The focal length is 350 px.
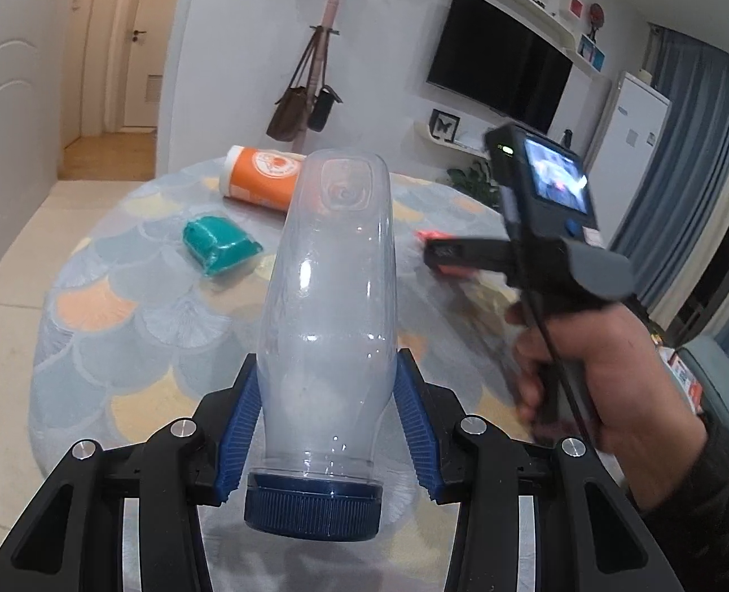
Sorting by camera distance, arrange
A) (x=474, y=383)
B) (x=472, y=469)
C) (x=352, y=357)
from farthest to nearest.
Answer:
(x=474, y=383), (x=352, y=357), (x=472, y=469)

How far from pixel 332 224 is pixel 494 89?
84.57 inches

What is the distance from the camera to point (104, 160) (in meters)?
1.82

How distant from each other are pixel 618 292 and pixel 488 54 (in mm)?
2041

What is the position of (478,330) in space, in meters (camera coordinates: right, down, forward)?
(0.093, 0.029, 0.272)

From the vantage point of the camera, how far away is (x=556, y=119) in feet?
6.70

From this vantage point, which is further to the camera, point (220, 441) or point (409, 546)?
point (409, 546)

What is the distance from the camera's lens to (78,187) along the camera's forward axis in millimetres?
1506

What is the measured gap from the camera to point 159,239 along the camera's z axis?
24.0 cm

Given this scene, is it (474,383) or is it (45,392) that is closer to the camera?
(45,392)

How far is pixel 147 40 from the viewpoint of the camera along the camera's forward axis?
1936mm

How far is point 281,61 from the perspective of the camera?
135.6 cm

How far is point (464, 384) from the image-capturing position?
0.22 meters

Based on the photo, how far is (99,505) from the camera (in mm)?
46

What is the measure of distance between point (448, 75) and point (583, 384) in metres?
1.94

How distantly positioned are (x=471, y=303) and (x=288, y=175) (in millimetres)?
199

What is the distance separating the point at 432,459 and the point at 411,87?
1976mm

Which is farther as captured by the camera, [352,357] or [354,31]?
[354,31]

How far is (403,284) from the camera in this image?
290 mm

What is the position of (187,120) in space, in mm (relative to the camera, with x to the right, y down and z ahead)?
(-864, -870, 1399)

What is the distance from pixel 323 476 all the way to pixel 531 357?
159 mm

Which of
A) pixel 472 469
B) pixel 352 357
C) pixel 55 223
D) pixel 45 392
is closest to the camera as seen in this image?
pixel 472 469

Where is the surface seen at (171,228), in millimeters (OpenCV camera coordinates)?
(-161, -55, 255)
